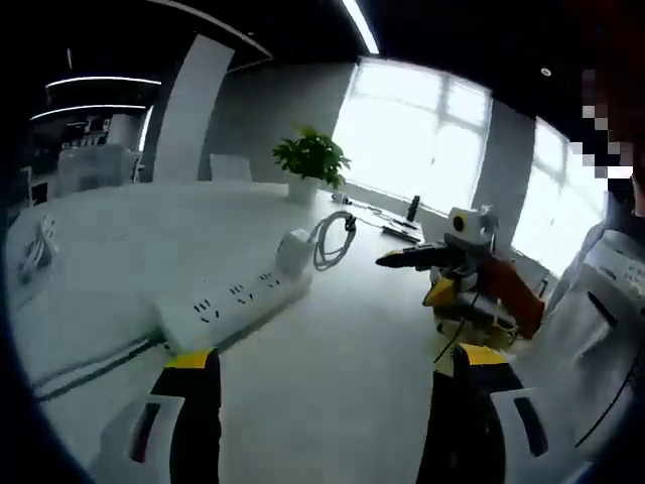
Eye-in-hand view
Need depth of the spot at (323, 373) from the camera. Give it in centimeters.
16.7
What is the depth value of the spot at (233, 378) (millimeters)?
133
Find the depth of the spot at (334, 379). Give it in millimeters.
163
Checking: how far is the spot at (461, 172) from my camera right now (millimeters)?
1881
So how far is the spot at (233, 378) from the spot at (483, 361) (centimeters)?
16.7
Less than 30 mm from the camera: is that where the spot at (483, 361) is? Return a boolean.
False
